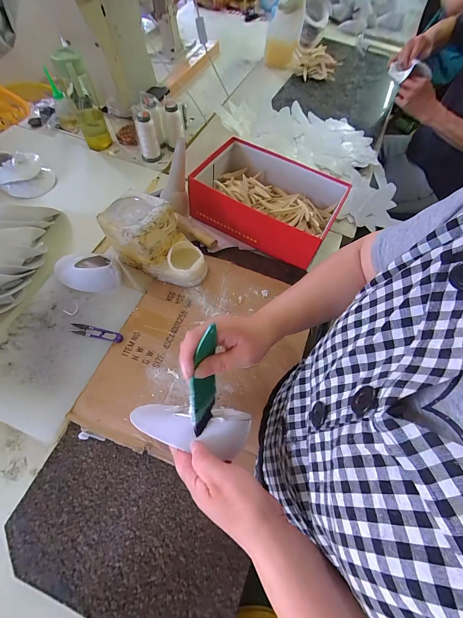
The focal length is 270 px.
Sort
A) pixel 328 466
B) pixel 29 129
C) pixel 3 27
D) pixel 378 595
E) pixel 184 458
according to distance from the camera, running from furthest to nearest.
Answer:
pixel 3 27, pixel 29 129, pixel 184 458, pixel 328 466, pixel 378 595

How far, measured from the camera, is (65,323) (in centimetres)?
51.4

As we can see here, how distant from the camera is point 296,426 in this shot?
0.297 m

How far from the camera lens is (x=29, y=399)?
452 millimetres

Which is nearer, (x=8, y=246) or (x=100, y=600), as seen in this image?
(x=100, y=600)

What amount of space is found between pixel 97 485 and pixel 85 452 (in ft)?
0.174

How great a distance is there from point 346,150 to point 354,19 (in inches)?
45.38

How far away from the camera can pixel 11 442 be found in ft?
1.466

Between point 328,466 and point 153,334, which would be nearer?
point 328,466

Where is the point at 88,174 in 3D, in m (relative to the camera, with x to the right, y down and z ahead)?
(-0.408, -0.383, 0.768)

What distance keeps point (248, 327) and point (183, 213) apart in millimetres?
483

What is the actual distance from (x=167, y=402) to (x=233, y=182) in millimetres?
512

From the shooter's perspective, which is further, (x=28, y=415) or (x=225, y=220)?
(x=225, y=220)

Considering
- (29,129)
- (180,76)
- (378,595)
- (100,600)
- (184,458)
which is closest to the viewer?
(378,595)

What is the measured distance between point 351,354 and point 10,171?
2.952 feet

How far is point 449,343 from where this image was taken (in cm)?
18.5

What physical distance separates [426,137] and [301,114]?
0.515 m

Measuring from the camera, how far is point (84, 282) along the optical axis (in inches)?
21.01

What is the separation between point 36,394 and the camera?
45.6 centimetres

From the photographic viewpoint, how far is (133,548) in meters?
0.381

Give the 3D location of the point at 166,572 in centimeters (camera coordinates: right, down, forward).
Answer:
(-9.0, 36.4, 37.1)

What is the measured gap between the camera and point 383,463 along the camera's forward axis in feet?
0.594

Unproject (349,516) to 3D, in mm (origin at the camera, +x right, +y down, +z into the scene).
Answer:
(81, 143, 185)
